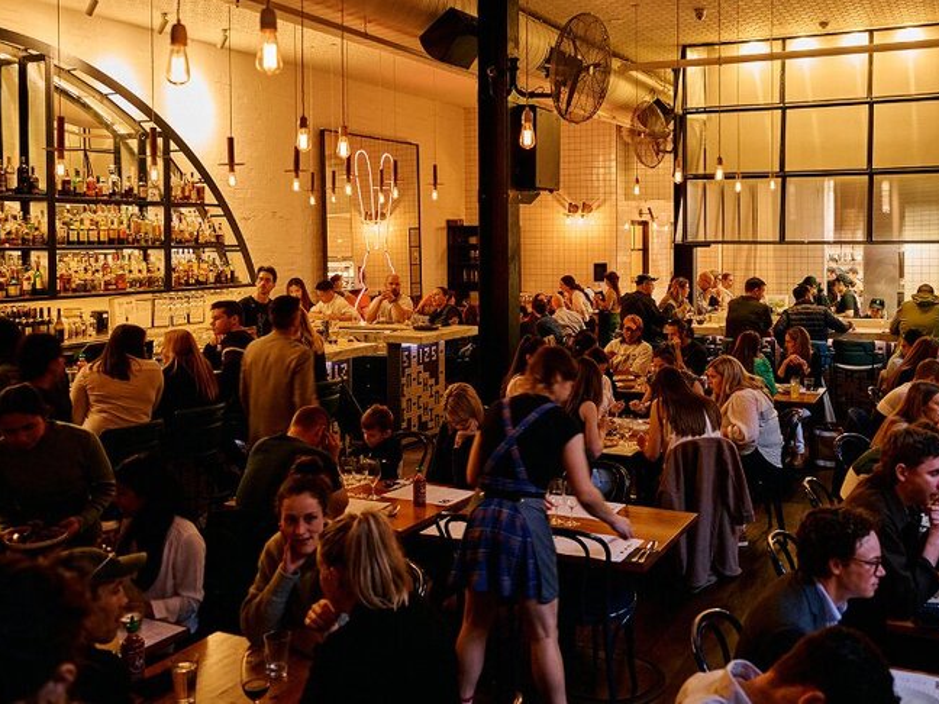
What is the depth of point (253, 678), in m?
2.77
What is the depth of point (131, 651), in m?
2.92
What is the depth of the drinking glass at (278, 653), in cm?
283.0
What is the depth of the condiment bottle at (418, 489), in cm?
484.4
